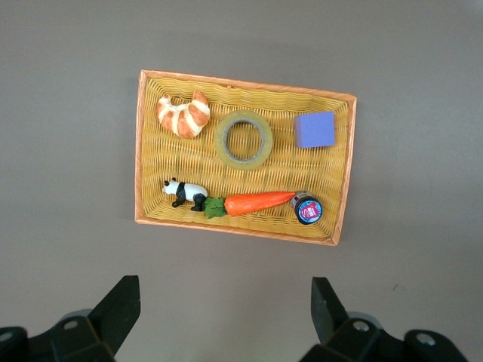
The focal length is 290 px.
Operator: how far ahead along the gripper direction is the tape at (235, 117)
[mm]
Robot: 396 mm.
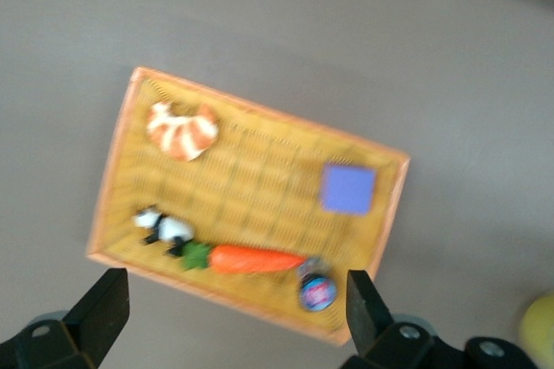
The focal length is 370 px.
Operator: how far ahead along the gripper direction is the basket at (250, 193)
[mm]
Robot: 413 mm.
